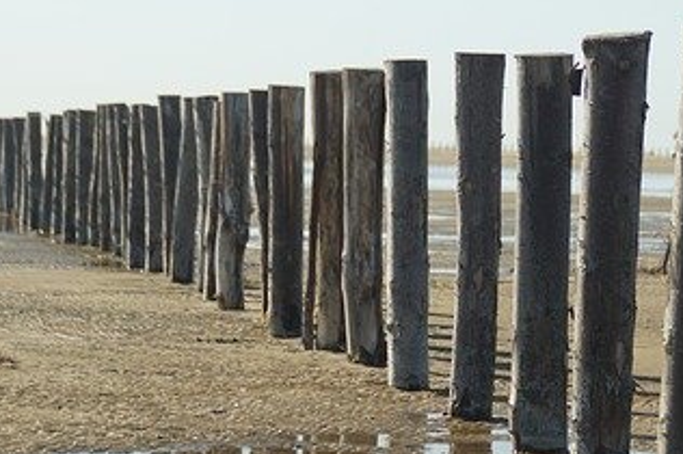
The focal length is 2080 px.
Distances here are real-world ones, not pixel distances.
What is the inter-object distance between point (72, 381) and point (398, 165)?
7.59 feet

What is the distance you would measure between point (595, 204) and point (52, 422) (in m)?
3.36

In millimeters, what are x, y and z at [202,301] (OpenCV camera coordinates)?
(-1208, 648, 18157)

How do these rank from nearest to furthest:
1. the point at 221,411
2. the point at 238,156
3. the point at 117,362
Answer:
1. the point at 221,411
2. the point at 117,362
3. the point at 238,156

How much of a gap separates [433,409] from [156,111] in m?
10.2

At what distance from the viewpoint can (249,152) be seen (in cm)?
1740

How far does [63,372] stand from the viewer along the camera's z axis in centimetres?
1276

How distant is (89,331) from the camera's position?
15193 mm

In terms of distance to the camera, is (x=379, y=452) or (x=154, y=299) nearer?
(x=379, y=452)

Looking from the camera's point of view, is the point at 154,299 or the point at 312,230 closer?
the point at 312,230

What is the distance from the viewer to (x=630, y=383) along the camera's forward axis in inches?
350

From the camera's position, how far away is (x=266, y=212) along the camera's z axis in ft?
51.8

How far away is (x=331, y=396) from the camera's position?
1184 centimetres

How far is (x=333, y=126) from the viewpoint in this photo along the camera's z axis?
13.7 m

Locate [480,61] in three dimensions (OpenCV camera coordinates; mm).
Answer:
(731, -868, 10916)

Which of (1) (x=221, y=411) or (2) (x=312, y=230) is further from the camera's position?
(2) (x=312, y=230)

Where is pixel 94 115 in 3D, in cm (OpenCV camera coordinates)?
(-315, -142, 2680)

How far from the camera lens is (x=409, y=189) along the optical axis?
40.0ft

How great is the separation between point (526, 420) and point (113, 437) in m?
2.06

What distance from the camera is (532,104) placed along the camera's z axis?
9.93 meters

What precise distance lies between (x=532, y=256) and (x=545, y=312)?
0.90 feet

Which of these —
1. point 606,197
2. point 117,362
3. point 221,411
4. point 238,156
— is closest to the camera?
point 606,197

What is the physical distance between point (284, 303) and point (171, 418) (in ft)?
13.6
